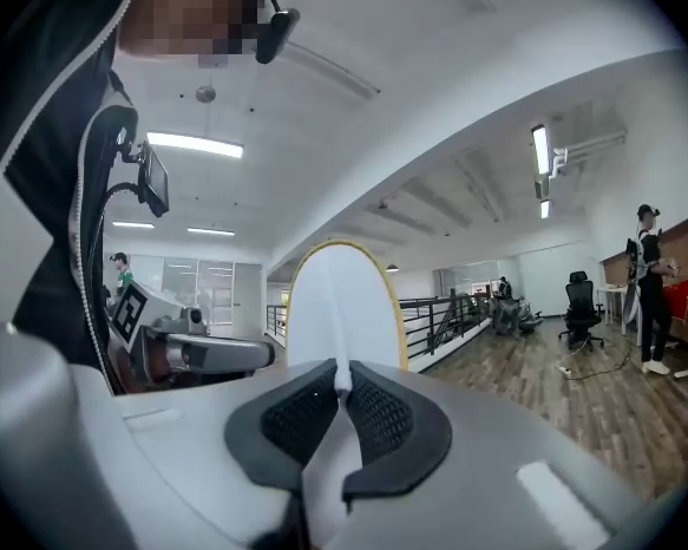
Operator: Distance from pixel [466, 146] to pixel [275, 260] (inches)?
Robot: 191.6 inches
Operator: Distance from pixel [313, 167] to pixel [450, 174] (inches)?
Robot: 111.2 inches
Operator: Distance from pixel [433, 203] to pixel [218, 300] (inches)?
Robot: 262.3 inches
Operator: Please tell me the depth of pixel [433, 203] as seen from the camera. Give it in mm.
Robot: 4129 millimetres
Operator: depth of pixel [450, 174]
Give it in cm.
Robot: 309.6 centimetres
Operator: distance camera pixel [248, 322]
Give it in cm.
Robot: 508.9 centimetres
